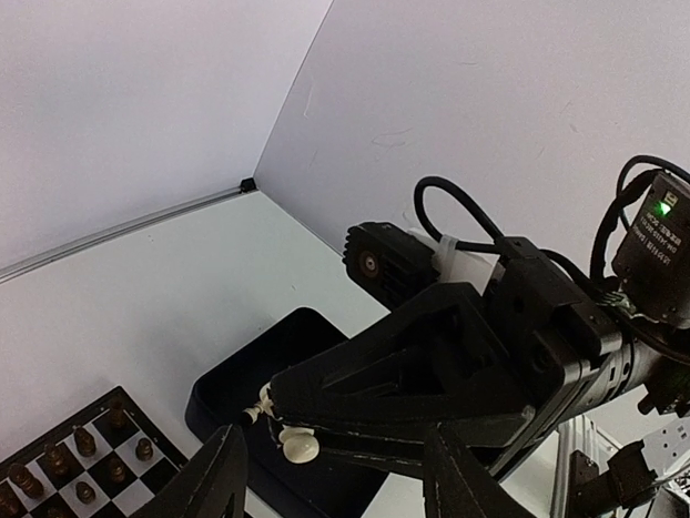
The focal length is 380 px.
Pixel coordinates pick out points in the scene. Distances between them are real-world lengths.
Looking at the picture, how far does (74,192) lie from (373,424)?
0.445 m

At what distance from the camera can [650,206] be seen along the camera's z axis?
12.8 cm

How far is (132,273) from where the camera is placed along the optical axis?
407 millimetres

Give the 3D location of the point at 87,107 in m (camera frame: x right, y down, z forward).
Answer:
(-0.275, -0.162, 0.314)

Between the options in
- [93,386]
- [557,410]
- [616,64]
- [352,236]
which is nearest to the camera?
[557,410]

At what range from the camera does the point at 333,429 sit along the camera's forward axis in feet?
0.350

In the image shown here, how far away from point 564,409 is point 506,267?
5.6 cm

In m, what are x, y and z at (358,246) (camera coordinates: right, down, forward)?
(0.008, -0.007, 0.208)

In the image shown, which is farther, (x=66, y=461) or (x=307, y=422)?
(x=66, y=461)

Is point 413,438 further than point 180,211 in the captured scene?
No

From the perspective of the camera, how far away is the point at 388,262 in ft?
0.635

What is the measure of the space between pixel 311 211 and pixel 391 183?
162 millimetres

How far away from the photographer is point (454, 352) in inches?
5.22

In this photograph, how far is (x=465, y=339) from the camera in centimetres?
13.2

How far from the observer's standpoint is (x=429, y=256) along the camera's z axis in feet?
0.620

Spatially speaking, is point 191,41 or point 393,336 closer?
point 393,336

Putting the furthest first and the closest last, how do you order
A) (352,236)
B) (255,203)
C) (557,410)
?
(255,203) → (352,236) → (557,410)

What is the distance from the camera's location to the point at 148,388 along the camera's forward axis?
0.317 meters

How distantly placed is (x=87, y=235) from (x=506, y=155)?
596 mm

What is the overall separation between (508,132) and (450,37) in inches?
6.40

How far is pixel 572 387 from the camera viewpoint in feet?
0.321

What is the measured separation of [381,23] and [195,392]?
55.4 centimetres

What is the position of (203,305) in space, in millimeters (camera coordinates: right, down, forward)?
(-169, 56, 429)
